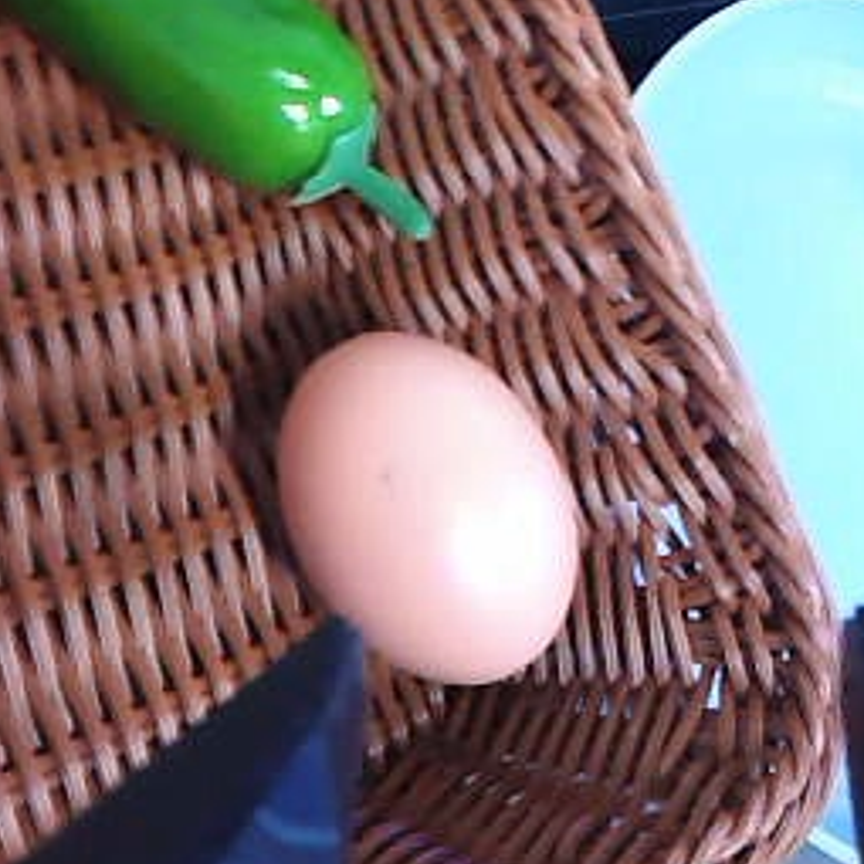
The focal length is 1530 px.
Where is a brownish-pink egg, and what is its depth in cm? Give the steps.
Location: (432, 513)
Edge pixels: (303, 379), (557, 633)
Span in the image = sqrt((557 - 303)**2 + (633 - 379)**2) = 359 px
Actual span ~ 5.7 cm
Depth = focal length * actual span / span in the image = 1530 * 5.7 / 359 = 24.3 cm
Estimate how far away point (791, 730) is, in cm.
25.3
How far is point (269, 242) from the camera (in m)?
0.273
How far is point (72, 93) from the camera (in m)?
0.258
